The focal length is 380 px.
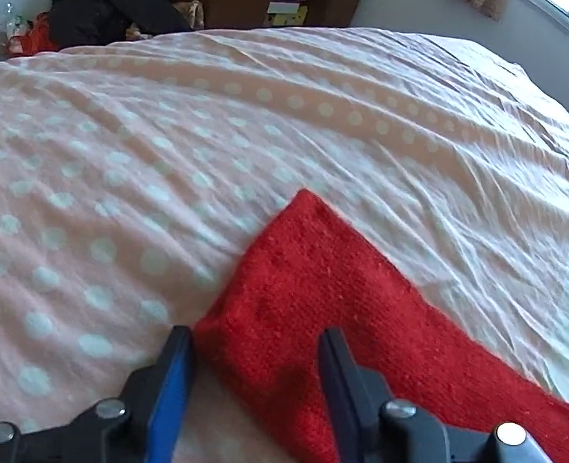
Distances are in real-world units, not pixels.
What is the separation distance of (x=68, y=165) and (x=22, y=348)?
0.08 metres

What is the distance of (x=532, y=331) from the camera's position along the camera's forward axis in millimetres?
192

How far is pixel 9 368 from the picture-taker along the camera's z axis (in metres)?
0.08

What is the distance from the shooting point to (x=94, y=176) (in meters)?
0.14

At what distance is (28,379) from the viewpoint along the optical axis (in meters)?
0.09

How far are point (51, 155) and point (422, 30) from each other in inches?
84.37

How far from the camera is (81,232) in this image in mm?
121

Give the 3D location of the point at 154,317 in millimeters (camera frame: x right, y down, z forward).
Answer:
(-41, 27, 114)

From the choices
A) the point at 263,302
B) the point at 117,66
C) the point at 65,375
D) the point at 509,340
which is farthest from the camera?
the point at 117,66

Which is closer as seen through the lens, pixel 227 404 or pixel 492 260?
pixel 227 404

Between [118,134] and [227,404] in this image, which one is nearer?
[227,404]

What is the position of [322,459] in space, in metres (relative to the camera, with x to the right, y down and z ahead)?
(0.013, 0.069, 0.100)

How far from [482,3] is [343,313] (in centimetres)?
199.6

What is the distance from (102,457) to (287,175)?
14.7 centimetres

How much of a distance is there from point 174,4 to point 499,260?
1494 millimetres

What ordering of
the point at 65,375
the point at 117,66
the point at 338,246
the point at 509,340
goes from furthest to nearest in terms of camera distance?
1. the point at 117,66
2. the point at 509,340
3. the point at 338,246
4. the point at 65,375

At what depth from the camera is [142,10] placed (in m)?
1.12

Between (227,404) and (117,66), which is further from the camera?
(117,66)

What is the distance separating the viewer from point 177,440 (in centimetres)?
9.3

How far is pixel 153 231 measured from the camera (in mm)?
132

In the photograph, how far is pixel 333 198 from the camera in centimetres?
18.3

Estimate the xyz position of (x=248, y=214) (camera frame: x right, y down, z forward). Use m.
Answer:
(-0.015, -0.007, 0.156)

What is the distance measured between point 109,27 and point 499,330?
1440 millimetres
